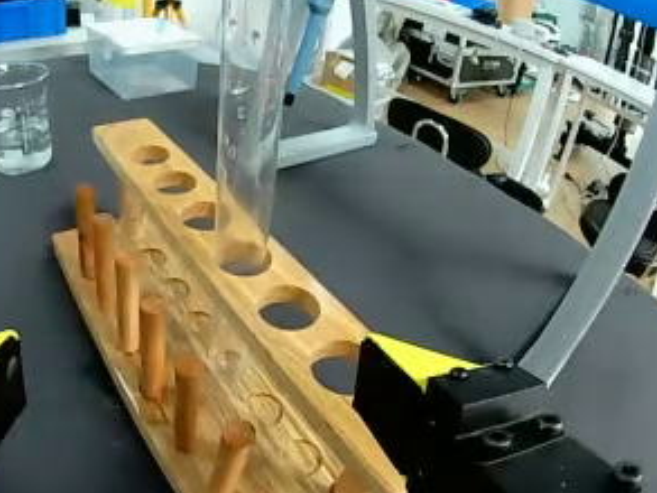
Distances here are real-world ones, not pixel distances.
distance from the point at (x=472, y=108) to the point at (x=97, y=86) is roughly 3067 mm
distance from the point at (x=415, y=113) to the point at (x=498, y=415) is roughly 1185 mm
distance from the point at (x=469, y=81) to the point at (x=297, y=48) is roughly 3198 mm
The range from the camera to the point at (x=498, y=415) is 77 mm.
The depth of the point at (x=472, y=108) exceeds that of the point at (x=415, y=113) by 1979 mm.
The point at (x=297, y=48) is more remote from the camera than the point at (x=256, y=391) by 117 mm.
The point at (x=97, y=86) and the point at (x=469, y=81) differ in depth, and the closer of them is the point at (x=97, y=86).
